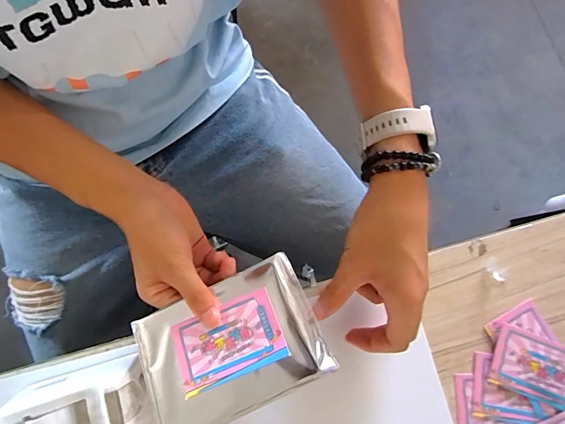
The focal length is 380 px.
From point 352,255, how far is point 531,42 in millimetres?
1478

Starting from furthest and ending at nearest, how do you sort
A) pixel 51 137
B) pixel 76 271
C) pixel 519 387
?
pixel 76 271 > pixel 519 387 > pixel 51 137

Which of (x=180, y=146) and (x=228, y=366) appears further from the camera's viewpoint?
(x=180, y=146)

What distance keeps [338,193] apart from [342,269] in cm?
20.0

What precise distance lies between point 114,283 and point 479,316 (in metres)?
0.386

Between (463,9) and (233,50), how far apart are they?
147.7cm

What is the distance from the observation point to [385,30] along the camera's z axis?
0.979ft

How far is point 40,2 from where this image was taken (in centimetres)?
23.3

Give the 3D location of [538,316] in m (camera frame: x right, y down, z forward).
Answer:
(0.241, 0.097, 0.375)

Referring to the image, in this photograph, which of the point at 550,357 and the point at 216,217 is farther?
the point at 216,217

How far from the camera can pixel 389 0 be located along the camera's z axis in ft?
0.993

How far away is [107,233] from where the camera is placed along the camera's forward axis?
1.377ft

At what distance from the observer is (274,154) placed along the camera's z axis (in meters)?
0.439

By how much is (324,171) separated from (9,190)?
366mm

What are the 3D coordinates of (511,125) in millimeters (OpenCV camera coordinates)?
(796, -305, 1342)

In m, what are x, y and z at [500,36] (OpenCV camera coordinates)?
(0.802, -0.649, 1.397)

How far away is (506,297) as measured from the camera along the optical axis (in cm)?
37.8

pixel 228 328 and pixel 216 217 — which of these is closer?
pixel 228 328

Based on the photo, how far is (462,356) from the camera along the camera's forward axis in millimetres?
369

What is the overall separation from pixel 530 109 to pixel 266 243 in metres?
1.239

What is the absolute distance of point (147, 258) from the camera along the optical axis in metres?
0.306

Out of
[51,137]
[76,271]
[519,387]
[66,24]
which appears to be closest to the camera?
[66,24]

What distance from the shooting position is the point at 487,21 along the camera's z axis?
4.755 ft
